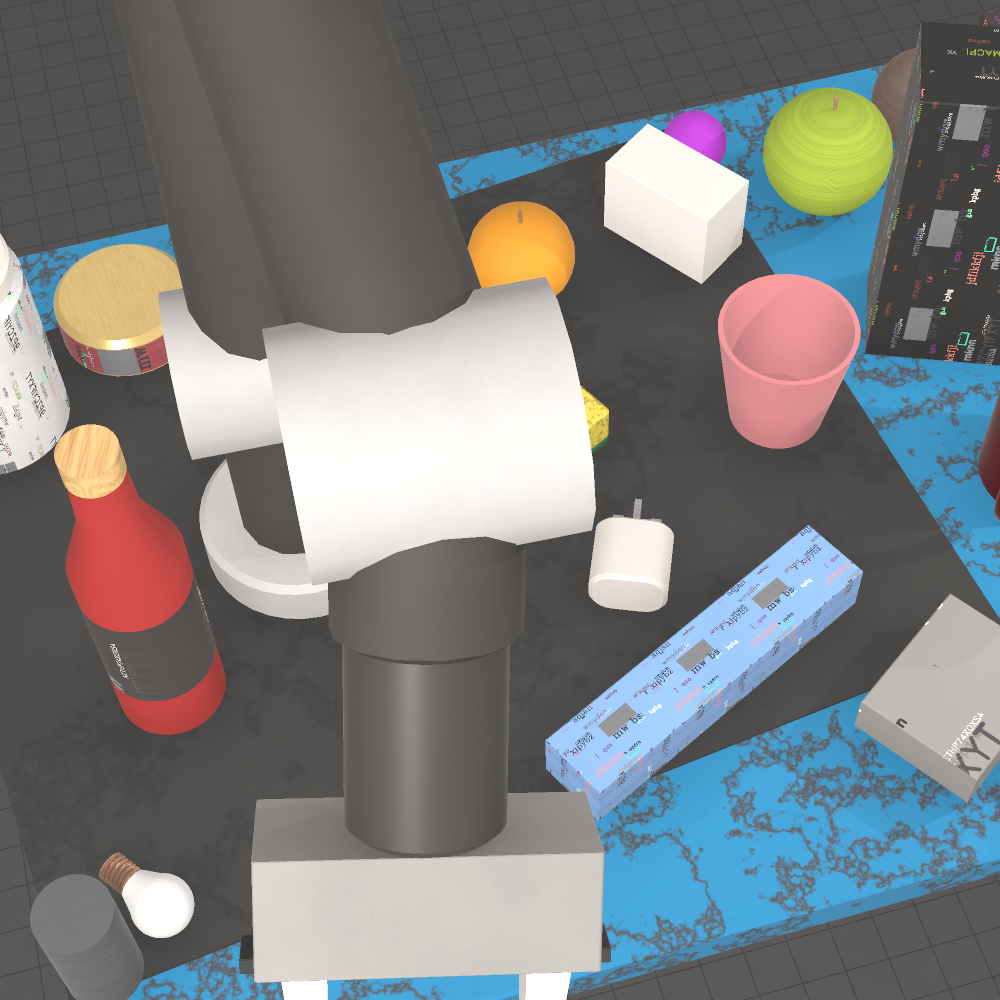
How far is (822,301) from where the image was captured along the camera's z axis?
3.647 ft

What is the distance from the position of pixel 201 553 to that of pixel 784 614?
340 mm

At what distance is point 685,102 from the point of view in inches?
91.75

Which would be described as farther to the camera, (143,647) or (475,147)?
(475,147)

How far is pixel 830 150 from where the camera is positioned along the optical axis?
1183 millimetres

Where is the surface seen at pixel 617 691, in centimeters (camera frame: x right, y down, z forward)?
(6.3, 10.2, 101.1)

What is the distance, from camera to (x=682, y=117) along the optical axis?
1.237 meters

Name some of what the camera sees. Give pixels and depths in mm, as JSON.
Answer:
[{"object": "bulb", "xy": [150, 896], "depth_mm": 958}, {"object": "cylinder", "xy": [87, 939], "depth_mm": 898}]

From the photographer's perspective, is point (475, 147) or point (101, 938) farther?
point (475, 147)

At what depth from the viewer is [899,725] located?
3.292ft

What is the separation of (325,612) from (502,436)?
0.499m

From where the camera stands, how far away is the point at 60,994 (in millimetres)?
1729

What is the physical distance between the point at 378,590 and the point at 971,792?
19.41 inches

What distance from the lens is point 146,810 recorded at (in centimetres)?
102.0

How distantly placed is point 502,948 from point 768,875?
1.191ft

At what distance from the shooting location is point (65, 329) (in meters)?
1.163

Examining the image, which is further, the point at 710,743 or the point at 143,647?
the point at 710,743

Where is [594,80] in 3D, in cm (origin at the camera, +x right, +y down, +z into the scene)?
(11.8, -52.2, 235.5)
